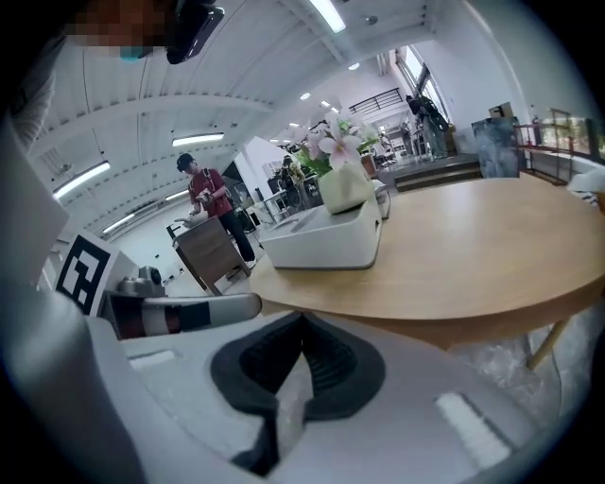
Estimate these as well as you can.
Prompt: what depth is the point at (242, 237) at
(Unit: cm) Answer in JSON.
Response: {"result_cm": 170.8}

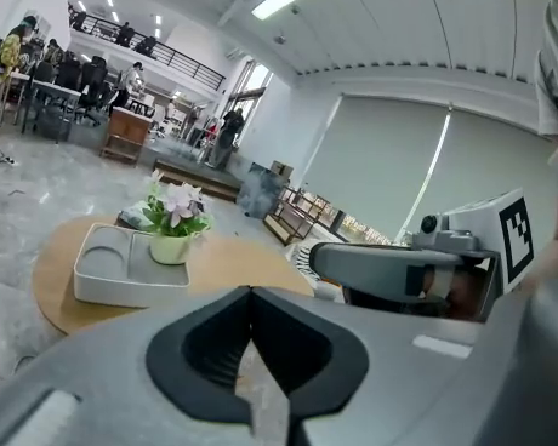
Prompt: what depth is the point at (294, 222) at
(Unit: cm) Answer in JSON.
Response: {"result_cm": 282.6}

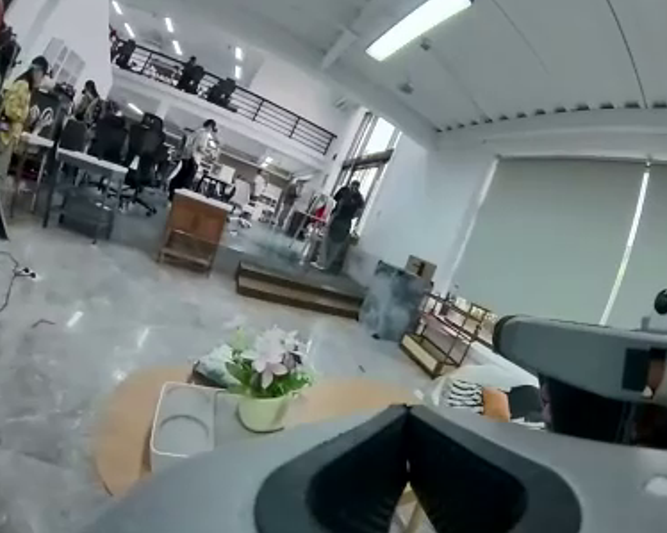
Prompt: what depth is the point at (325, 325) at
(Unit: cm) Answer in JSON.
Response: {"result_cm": 284.4}

